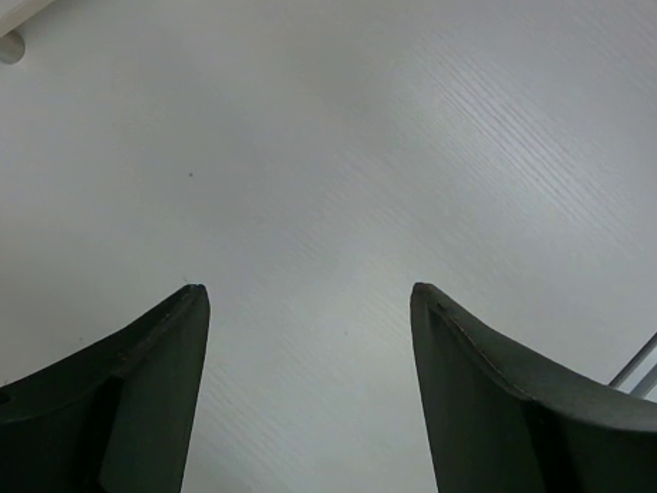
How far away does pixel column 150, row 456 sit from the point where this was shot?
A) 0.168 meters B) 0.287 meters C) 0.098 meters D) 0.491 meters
C) 0.098 meters
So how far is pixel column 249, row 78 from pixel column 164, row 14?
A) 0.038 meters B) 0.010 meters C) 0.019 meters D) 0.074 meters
D) 0.074 meters
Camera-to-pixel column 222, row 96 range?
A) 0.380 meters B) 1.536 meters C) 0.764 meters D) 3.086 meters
A) 0.380 meters
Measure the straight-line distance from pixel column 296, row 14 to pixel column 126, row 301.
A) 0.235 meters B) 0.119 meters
A) 0.235 meters
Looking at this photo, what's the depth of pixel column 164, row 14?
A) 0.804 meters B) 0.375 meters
B) 0.375 meters
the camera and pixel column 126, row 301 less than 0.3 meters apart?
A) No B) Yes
A) No
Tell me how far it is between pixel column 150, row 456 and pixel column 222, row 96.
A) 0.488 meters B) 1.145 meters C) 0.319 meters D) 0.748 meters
C) 0.319 meters
